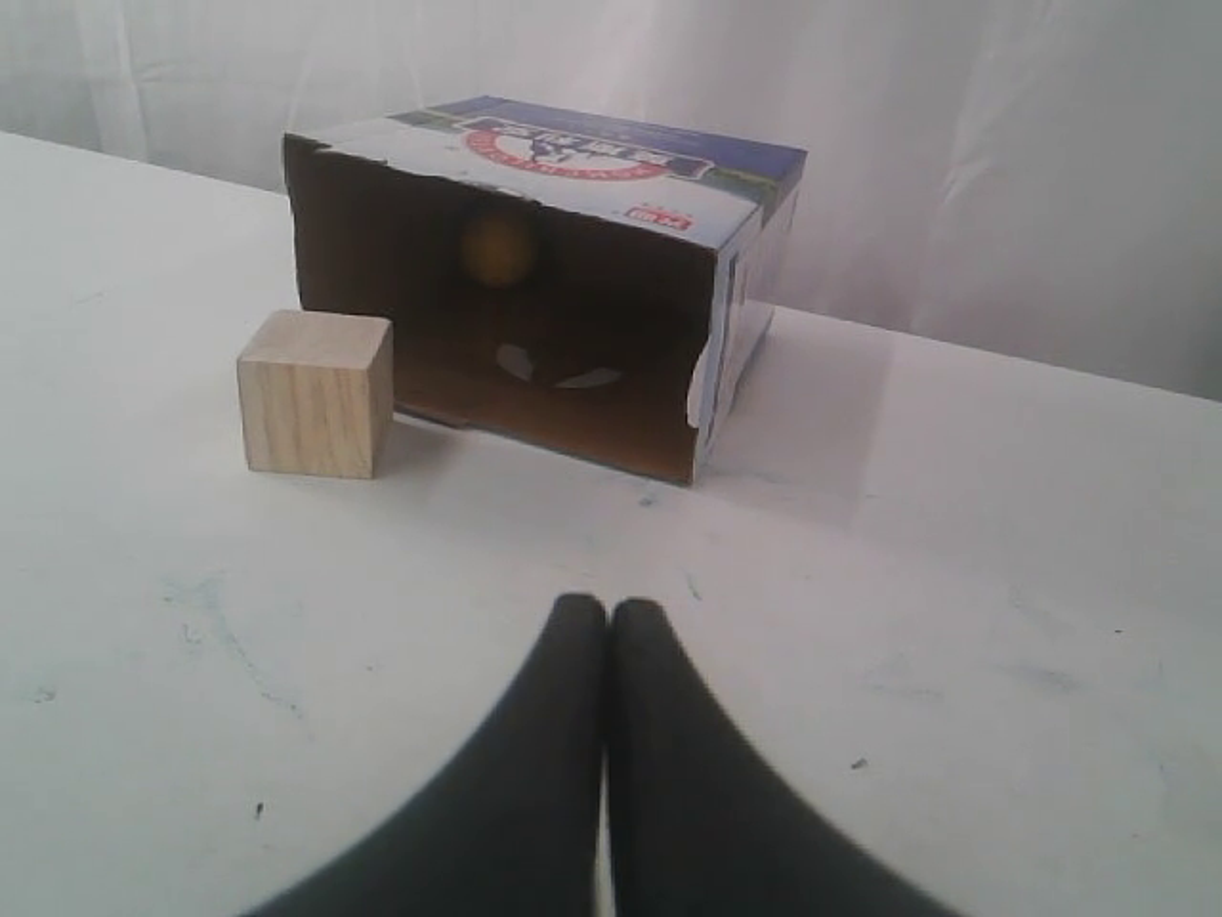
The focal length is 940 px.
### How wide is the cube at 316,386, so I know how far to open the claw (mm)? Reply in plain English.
The width across the cube at 316,386 works out to 72 millimetres.

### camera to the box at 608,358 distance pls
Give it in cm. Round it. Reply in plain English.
The depth of the box at 608,358 is 60 centimetres.

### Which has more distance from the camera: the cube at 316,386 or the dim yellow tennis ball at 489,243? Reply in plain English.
Between the dim yellow tennis ball at 489,243 and the cube at 316,386, the one lying at greater depth is the dim yellow tennis ball.

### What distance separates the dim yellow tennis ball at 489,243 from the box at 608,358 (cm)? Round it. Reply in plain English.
From the dim yellow tennis ball at 489,243 to the box at 608,358 it is 12 centimetres.

